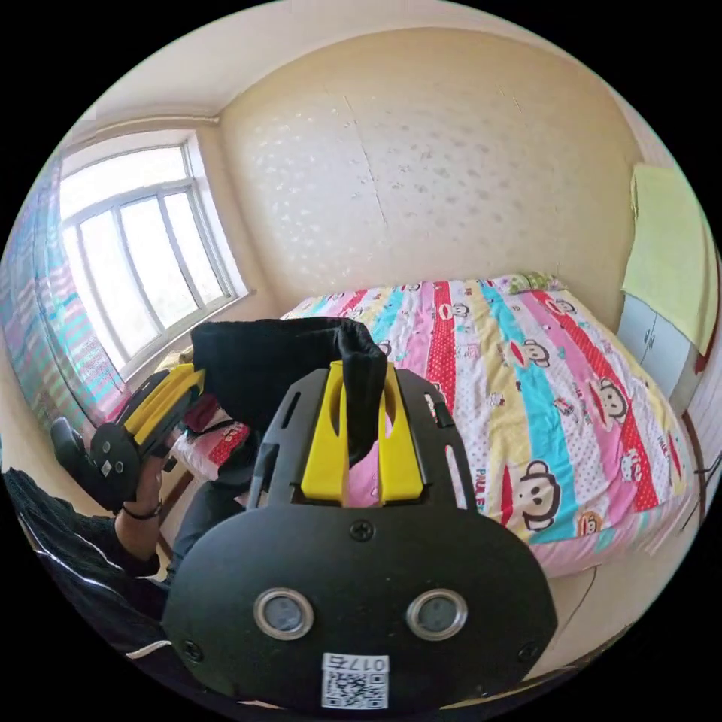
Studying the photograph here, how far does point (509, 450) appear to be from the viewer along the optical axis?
48.9 cm

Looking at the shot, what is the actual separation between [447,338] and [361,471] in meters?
0.772

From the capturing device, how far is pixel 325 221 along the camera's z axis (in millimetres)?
1653

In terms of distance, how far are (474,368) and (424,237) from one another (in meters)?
1.287

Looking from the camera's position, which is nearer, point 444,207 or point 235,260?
point 444,207

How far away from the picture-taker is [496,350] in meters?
0.834

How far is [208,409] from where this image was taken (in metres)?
0.754

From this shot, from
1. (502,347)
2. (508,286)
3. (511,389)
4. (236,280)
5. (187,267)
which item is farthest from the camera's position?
(236,280)

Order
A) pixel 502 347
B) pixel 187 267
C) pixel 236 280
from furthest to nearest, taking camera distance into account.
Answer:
pixel 236 280, pixel 187 267, pixel 502 347

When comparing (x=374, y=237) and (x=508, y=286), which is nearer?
(x=508, y=286)

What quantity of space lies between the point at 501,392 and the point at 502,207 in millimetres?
1494

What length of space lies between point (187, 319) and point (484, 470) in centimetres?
243.4

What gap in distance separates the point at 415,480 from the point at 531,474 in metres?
0.613

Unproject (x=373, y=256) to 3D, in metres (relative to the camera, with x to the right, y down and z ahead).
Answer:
(0.112, -1.000, 1.748)

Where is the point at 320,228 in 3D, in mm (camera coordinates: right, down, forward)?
(-376, -1297, 1706)

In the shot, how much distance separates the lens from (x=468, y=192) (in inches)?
45.06

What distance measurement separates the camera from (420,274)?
171.6cm

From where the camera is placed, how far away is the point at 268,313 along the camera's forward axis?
2318 millimetres

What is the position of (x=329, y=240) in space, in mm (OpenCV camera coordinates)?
(-294, -1191, 1765)

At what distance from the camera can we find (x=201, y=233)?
5.144 ft

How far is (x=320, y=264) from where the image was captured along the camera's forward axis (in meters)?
1.949

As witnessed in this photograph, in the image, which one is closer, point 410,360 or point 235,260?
point 410,360

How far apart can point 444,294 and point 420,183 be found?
0.921 meters
